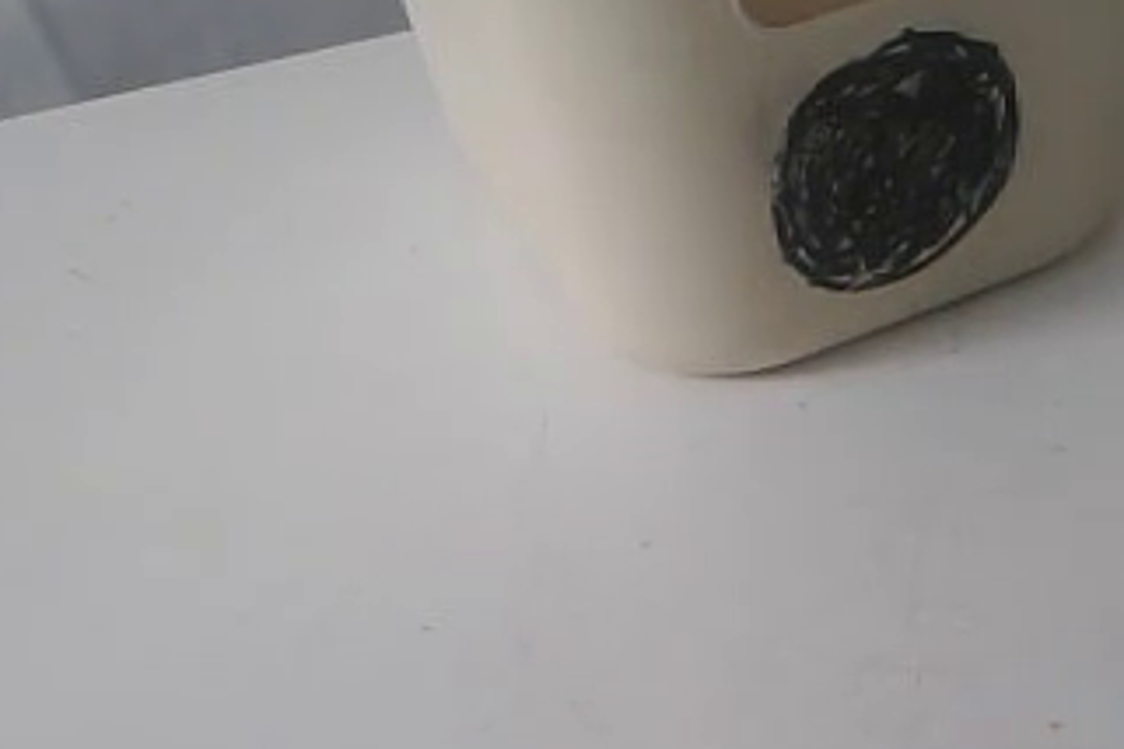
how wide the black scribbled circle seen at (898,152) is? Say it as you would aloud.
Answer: seven centimetres
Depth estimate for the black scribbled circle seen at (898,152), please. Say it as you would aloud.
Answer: forty-two centimetres
